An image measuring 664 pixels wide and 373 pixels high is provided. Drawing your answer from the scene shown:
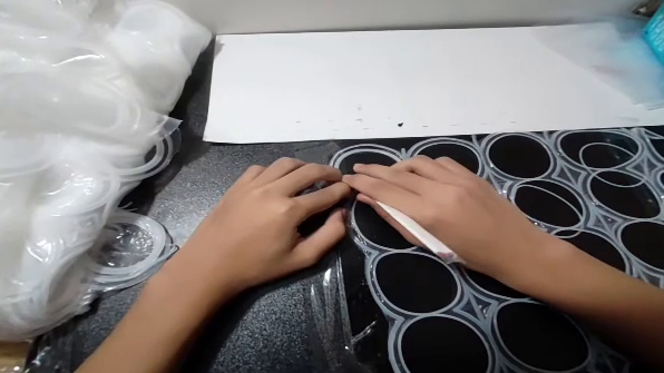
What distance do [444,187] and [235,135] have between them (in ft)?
0.657

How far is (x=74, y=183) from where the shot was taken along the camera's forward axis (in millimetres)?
255

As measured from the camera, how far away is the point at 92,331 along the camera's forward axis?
0.267 meters

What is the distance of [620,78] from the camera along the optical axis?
1.215ft

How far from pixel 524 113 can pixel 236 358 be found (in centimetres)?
38.0

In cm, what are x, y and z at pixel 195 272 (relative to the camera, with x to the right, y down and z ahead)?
(-8.6, 7.1, 22.7)

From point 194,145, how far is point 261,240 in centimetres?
15.9

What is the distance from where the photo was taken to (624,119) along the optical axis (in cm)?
34.4

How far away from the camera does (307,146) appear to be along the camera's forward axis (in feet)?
1.068

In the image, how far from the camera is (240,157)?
32.1cm

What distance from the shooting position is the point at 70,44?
256 millimetres

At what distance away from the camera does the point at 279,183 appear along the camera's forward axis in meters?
0.245

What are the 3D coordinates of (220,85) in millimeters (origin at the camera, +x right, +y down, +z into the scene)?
(-116, -141, 352)

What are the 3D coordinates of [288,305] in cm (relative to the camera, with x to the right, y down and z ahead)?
(-3.2, 11.6, 27.0)

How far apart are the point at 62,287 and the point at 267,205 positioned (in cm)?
17.3

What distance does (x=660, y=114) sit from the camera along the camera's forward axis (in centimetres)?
35.0
